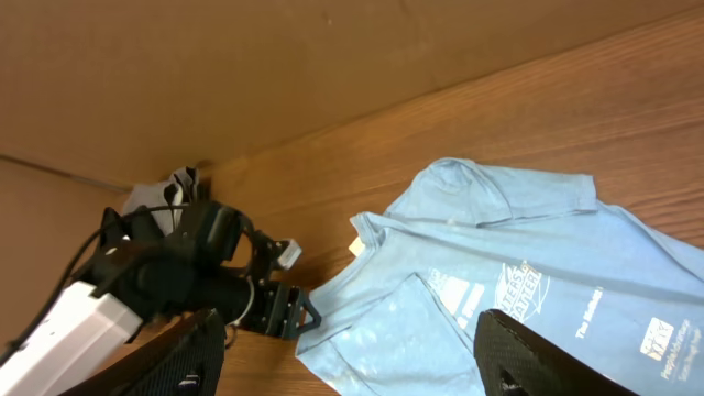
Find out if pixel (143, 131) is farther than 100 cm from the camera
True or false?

False

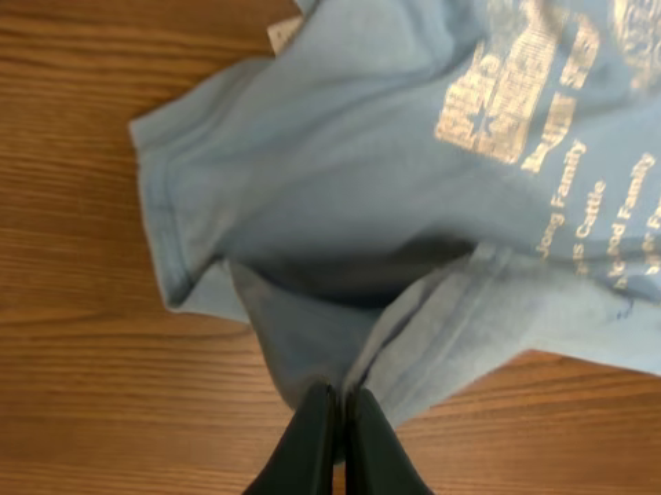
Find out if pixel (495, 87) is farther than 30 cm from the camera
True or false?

False

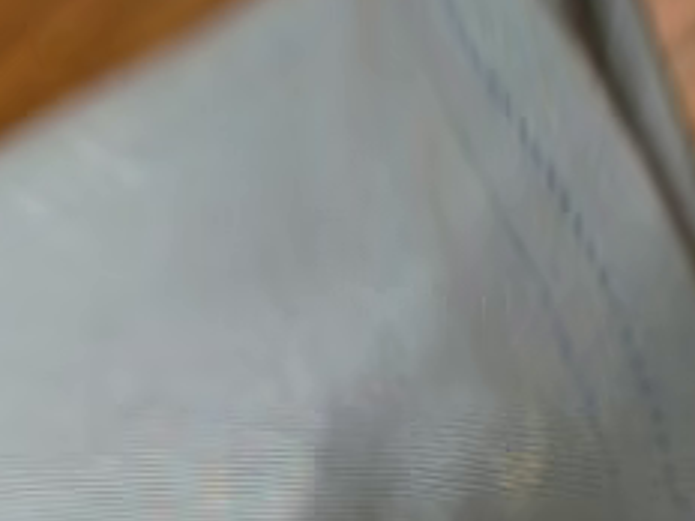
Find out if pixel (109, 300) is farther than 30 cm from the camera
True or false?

False

